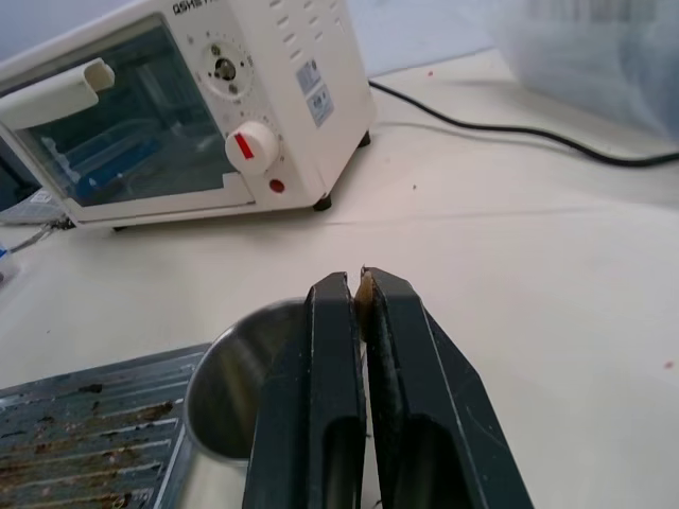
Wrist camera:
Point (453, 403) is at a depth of 61 millimeters.
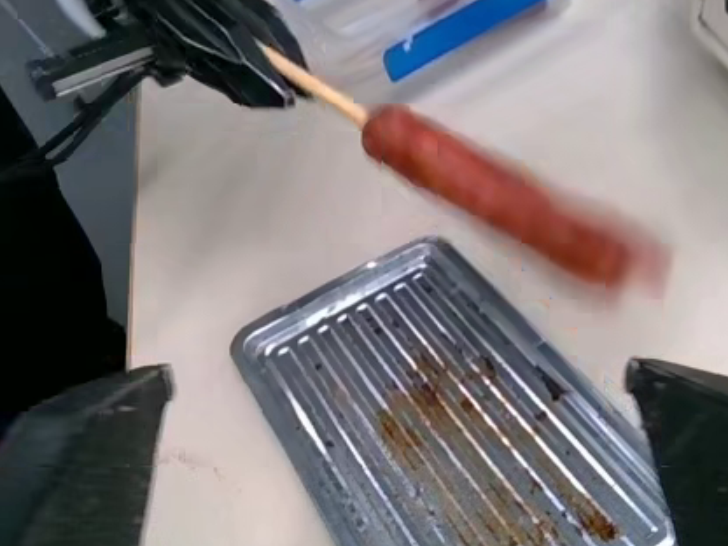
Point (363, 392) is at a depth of 341 millimeters.
